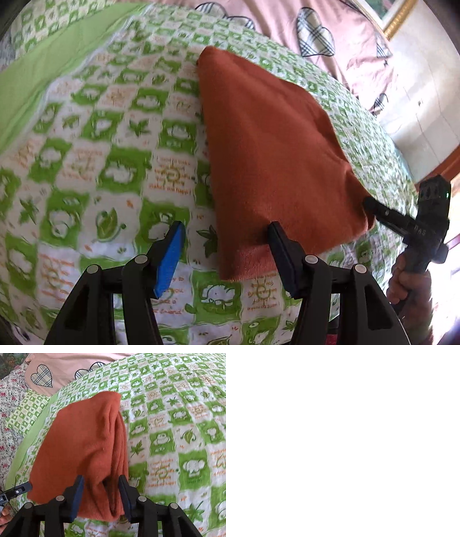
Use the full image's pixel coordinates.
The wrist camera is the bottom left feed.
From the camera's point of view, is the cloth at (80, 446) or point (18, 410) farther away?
Checking point (18, 410) against the cloth at (80, 446), the farther from the camera turns out to be point (18, 410).
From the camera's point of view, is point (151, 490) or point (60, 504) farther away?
Checking point (60, 504) against point (151, 490), the farther from the camera turns out to be point (151, 490).
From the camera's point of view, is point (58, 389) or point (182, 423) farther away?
Checking point (182, 423) against point (58, 389), the farther from the camera turns out to be point (58, 389).
